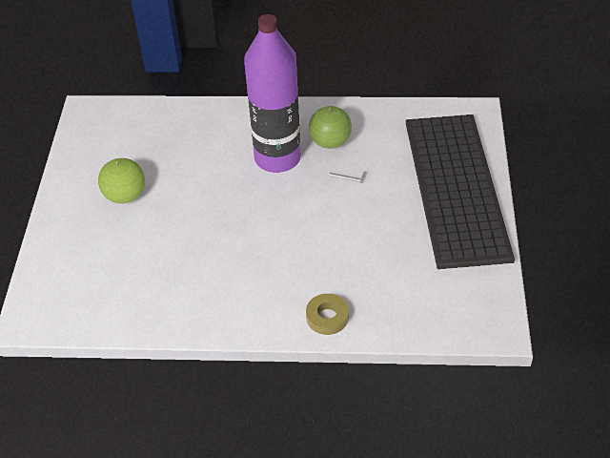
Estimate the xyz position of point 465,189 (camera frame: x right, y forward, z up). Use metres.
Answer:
(0.285, 1.721, 0.070)

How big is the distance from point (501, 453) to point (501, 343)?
2.609 ft

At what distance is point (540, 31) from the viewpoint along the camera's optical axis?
3228 millimetres

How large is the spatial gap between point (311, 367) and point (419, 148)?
80.5 cm

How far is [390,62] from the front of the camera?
3.15 meters

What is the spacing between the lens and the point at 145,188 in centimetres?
177.1

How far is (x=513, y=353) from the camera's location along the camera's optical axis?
4.966ft

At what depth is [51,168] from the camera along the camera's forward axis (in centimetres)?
181.2

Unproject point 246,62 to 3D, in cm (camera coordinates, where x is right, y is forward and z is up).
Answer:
(-9.8, 162.8, 27.9)

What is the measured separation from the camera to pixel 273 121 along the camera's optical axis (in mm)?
1690

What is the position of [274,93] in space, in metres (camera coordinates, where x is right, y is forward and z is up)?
(-0.051, 1.641, 0.230)

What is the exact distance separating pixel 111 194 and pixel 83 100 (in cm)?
32.0

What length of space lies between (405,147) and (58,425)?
3.653 ft

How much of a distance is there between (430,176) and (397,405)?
0.78 m

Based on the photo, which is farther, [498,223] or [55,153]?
[55,153]

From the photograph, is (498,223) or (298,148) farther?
(298,148)

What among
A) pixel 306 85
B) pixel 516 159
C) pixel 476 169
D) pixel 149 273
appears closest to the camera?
pixel 149 273

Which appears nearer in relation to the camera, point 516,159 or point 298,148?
point 298,148

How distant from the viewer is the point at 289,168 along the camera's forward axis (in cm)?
178.7

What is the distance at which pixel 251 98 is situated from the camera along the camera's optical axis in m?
1.68

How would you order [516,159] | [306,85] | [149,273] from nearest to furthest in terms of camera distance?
[149,273] < [516,159] < [306,85]

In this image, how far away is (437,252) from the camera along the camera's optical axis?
5.357 feet

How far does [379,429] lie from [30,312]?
98.9 cm
